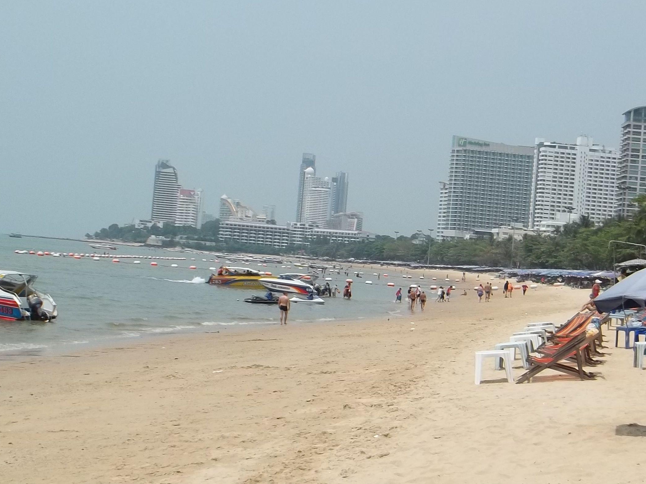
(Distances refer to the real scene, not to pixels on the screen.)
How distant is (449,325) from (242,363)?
14680 millimetres

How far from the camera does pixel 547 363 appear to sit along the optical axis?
11.3m

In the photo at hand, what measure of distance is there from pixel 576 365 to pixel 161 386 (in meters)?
6.09

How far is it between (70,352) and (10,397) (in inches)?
285

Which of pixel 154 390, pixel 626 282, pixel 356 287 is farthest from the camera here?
pixel 356 287

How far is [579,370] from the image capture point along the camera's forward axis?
11268 millimetres

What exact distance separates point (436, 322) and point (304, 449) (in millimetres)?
25471

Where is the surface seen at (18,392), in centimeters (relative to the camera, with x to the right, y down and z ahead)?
(-431, 213, 1312)

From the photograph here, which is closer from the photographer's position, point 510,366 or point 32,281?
point 510,366

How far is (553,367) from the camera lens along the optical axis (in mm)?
11393

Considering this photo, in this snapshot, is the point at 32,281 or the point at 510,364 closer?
the point at 510,364

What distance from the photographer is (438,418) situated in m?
8.80

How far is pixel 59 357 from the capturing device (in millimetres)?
18571

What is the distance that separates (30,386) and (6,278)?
605 inches

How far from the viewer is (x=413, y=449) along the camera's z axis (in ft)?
24.0

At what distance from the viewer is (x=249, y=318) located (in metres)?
34.3

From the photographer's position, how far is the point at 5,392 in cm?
1311

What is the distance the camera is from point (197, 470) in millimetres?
7237

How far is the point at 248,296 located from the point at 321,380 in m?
36.2

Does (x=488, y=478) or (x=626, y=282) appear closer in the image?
(x=488, y=478)

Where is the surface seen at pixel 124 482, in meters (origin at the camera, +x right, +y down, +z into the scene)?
(-1.53, 1.86, 7.12)

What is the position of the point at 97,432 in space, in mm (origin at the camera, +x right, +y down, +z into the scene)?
(-2318, 1969, 9506)

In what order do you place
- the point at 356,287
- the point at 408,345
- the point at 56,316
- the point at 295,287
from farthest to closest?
the point at 356,287 → the point at 295,287 → the point at 56,316 → the point at 408,345
